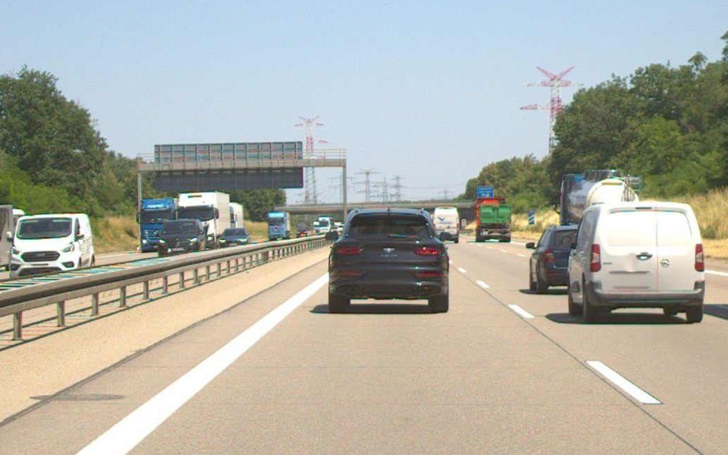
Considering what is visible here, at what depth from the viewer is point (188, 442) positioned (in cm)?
1645

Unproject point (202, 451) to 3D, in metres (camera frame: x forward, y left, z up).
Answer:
(15.86, 1.06, -1.47)

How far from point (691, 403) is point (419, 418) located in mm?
2785

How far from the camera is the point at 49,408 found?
1947 centimetres

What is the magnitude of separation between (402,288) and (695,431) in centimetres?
1941

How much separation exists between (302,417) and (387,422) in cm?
80

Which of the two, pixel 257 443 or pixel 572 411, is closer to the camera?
pixel 257 443

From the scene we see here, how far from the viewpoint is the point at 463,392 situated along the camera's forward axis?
2126 cm

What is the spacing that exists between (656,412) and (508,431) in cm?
216

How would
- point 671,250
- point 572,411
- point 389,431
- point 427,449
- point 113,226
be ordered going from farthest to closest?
1. point 113,226
2. point 671,250
3. point 572,411
4. point 389,431
5. point 427,449

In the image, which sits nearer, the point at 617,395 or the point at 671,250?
the point at 617,395

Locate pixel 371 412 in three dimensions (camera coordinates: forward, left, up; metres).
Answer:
(18.92, -0.06, -1.45)

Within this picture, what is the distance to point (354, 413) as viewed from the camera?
1889cm

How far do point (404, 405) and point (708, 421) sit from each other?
107 inches

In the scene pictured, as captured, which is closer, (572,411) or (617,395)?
(572,411)

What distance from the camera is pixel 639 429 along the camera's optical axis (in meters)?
17.8

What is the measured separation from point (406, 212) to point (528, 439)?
20.9 metres

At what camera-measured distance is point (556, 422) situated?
18277 millimetres

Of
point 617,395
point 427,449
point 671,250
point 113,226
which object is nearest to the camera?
point 427,449

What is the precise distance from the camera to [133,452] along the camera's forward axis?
1577 centimetres

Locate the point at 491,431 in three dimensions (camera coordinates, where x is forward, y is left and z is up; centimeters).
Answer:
(1746, -93, -148)

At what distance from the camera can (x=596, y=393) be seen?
70.3ft

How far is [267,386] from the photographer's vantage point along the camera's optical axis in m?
21.8
